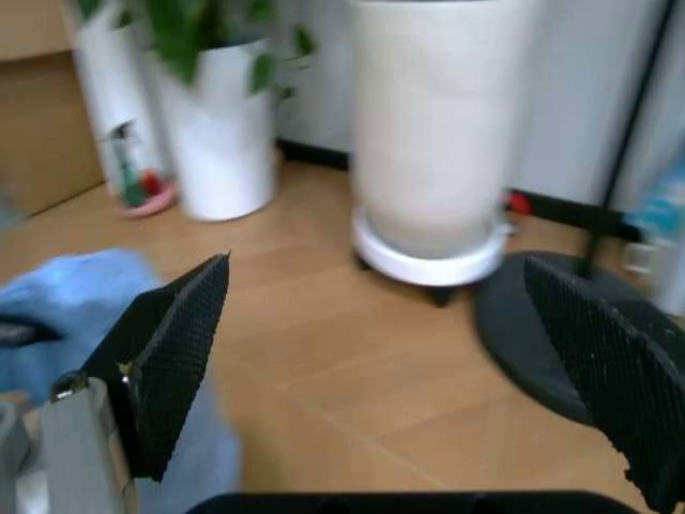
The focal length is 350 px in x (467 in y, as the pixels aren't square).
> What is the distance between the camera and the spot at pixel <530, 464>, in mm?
585 mm
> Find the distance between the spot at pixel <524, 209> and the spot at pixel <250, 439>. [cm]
93 cm
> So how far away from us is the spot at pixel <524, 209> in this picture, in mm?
1068 mm
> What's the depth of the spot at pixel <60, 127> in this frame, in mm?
1273 mm
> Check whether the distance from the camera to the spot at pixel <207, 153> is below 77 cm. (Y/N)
N
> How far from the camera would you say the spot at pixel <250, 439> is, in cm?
64 cm
